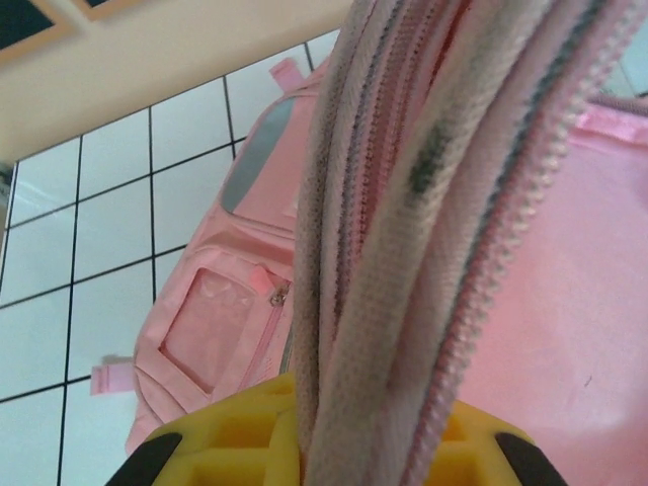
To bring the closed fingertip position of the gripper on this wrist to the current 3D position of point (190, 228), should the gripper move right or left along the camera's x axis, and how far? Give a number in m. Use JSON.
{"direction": "left", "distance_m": 0.130}

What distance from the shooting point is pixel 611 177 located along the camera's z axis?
200 millimetres

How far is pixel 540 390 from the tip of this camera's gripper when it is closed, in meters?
0.142

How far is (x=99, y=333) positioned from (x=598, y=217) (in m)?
0.408

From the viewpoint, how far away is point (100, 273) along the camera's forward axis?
0.406 m

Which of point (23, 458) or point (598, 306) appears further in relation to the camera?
point (23, 458)

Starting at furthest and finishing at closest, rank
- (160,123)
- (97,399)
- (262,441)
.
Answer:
1. (160,123)
2. (97,399)
3. (262,441)

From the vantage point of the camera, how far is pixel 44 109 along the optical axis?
18.25 inches

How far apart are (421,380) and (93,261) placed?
444 millimetres

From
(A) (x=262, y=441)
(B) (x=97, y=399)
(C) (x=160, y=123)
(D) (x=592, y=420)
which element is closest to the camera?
(A) (x=262, y=441)

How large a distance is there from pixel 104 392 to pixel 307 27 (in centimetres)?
41.4

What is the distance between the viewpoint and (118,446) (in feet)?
1.097

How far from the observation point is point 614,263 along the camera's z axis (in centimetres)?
19.3

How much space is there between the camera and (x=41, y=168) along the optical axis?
49.4 cm

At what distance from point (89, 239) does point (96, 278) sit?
5.0cm

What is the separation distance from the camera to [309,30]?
432 millimetres

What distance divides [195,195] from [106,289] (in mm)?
128

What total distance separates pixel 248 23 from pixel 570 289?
1.274 feet

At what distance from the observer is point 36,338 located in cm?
40.1

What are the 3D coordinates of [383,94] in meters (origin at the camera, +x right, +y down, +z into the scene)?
(0.009, -0.023, 0.061)

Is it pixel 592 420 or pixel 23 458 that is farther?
pixel 23 458

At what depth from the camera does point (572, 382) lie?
185 millimetres

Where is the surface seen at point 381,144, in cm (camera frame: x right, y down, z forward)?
(0.9, -1.5, 6.1)

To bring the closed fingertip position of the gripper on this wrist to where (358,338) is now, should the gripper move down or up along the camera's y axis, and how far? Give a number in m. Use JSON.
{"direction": "up", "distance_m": 0.023}

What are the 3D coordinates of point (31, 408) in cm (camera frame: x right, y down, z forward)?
(-27.3, 15.4, 37.3)

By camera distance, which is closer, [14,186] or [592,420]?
[592,420]

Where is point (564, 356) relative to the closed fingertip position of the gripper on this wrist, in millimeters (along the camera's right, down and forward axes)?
(113, 19, 94)
